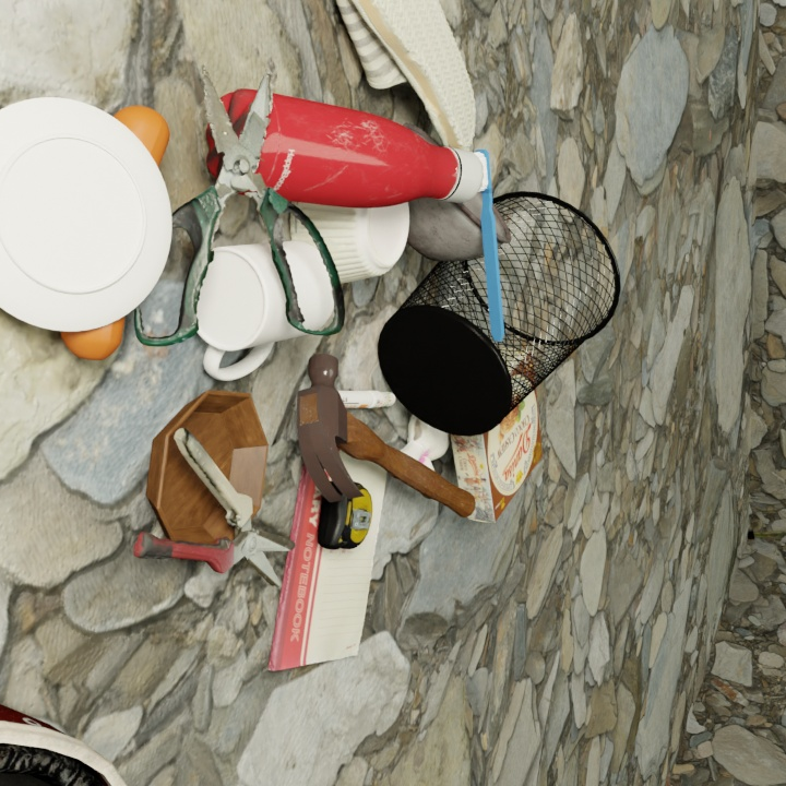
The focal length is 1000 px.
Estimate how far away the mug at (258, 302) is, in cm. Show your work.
Opposite edges: (241, 244), (241, 377)
True size parallel to the image plane ≈ 10.0 cm
Apparent size = 377 − 244 = 133 px
Depth = focal length × true size ÷ apparent size = 1000 × 10.0 ÷ 133 = 75.2 cm
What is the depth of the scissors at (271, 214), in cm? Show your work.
Opposite edges: (268, 76), (140, 343)
True size parallel to the image plane ≈ 19.8 cm
Apparent size = √((268 − 140)² + (343 − 76)²) = 296 px
Depth = focal length × true size ÷ apparent size = 1000 × 19.8 ÷ 296 = 66.9 cm
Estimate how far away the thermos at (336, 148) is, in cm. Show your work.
Opposite edges: (234, 128), (483, 177)
True size parallel to the image plane ≈ 19.4 cm
Apparent size = √((483 − 234)² + (177 − 128)²) = 254 px
Depth = focal length × true size ÷ apparent size = 1000 × 19.4 ÷ 254 = 76.4 cm
